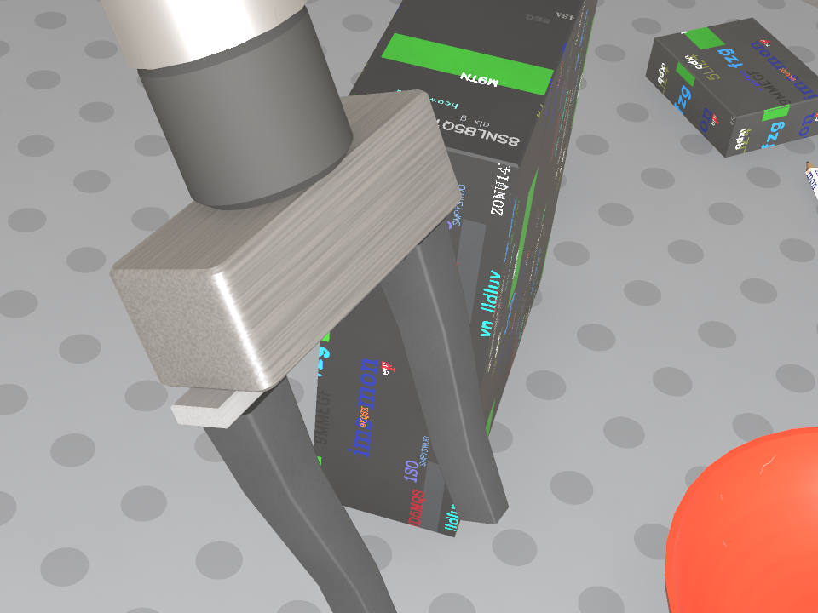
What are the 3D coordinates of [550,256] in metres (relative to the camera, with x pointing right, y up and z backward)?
(0.070, 0.025, -0.707)

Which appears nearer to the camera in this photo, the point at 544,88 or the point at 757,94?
the point at 544,88

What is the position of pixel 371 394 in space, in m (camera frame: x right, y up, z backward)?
(-0.014, -0.033, -0.534)

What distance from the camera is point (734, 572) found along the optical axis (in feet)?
1.846

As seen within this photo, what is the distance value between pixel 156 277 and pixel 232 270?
0.021m

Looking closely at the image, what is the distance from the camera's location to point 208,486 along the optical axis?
585mm

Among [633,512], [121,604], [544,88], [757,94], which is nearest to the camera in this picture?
[544,88]

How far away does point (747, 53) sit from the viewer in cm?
80.6

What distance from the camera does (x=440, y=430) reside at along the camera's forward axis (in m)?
0.432

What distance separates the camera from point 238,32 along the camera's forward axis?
0.329 meters

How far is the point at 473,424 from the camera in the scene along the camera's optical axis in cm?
43.0

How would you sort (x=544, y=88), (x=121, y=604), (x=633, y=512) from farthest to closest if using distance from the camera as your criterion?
(x=633, y=512), (x=121, y=604), (x=544, y=88)

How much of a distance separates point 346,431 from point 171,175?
0.232 metres

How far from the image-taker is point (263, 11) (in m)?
0.330

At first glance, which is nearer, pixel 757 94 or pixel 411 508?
pixel 411 508

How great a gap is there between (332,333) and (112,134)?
282 mm

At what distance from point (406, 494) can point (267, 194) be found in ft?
0.800

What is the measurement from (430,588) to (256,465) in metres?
0.215

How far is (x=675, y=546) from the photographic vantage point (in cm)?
53.0

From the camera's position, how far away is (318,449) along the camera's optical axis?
563mm

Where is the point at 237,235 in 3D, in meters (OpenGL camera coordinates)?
(-0.041, 0.017, -0.339)

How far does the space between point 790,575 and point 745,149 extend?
287mm
